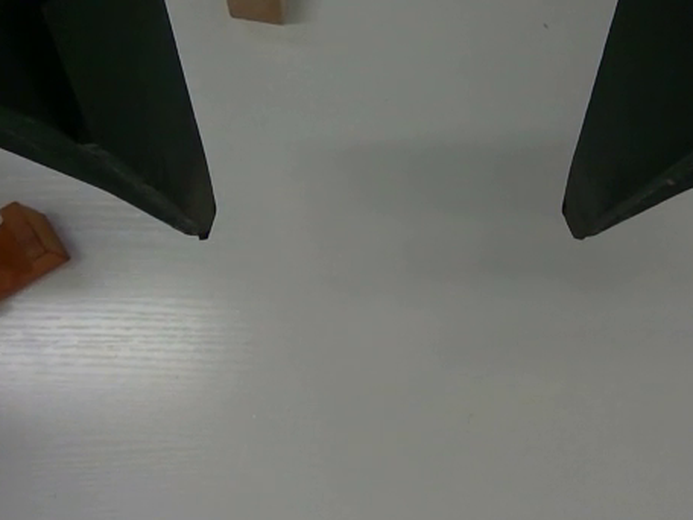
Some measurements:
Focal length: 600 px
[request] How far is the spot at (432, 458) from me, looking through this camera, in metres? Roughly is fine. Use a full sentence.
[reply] From where the picture was taken, the spot at (432, 458) is about 0.31 m away.
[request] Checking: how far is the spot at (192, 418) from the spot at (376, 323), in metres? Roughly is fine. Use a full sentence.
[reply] Between the spot at (192, 418) and the spot at (376, 323), the distance is 0.11 m.
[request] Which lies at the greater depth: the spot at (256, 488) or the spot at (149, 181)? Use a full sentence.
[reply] Between the spot at (256, 488) and the spot at (149, 181), the one lying at greater depth is the spot at (256, 488).
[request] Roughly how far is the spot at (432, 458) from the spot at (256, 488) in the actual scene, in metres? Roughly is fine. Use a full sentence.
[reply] The spot at (432, 458) and the spot at (256, 488) are 0.09 m apart.
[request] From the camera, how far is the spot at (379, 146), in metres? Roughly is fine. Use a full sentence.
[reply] As far as I can tell, the spot at (379, 146) is 0.33 m from the camera.
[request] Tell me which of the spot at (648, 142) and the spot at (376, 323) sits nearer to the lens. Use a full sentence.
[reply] Weighing the spot at (648, 142) against the spot at (376, 323) for camera distance, the nearer is the spot at (648, 142).
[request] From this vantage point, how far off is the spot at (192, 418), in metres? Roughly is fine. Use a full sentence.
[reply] Seen from the camera, the spot at (192, 418) lies at a depth of 0.31 m.
